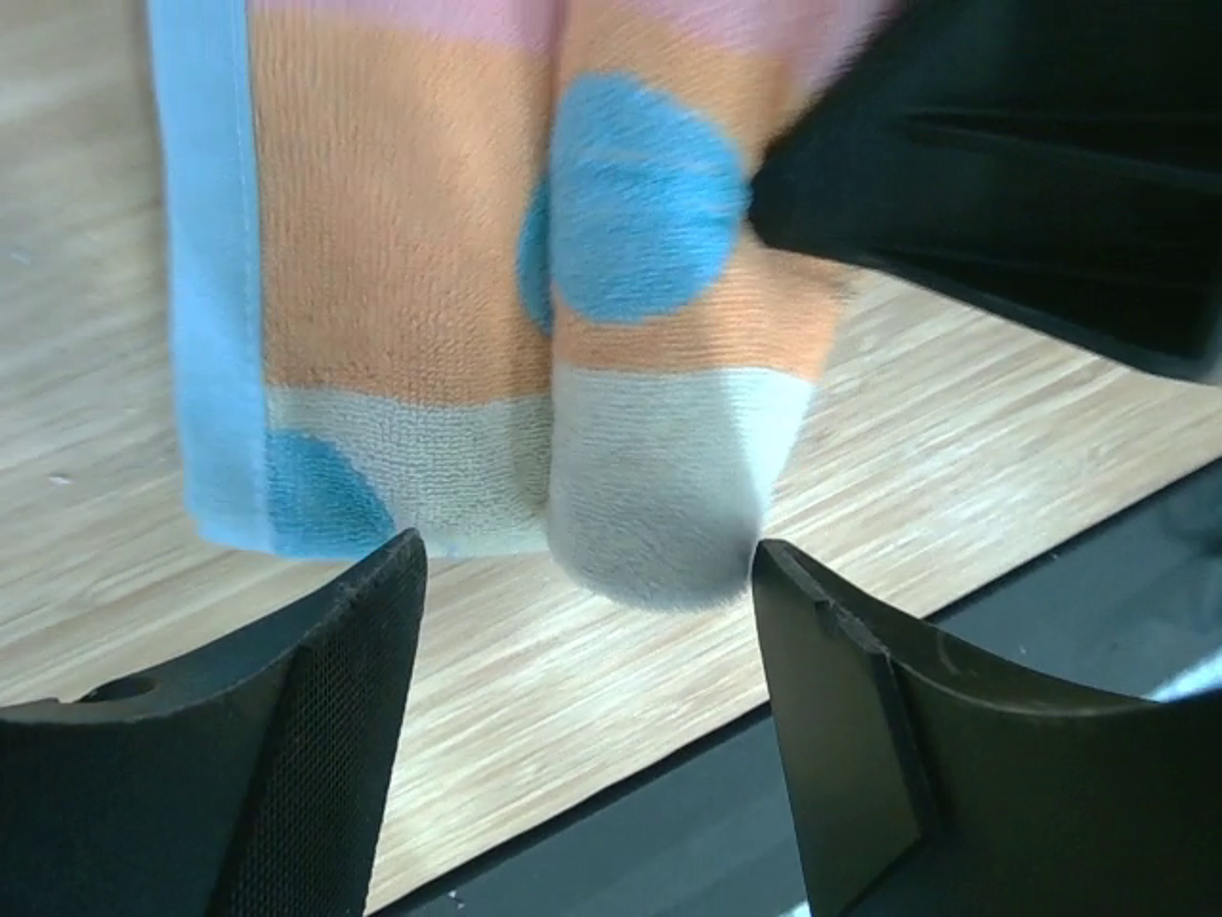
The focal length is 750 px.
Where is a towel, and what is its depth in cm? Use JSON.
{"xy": [482, 310], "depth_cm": 15.2}
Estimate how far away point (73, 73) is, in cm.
12.1
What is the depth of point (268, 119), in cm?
12.9
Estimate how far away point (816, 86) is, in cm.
13.2
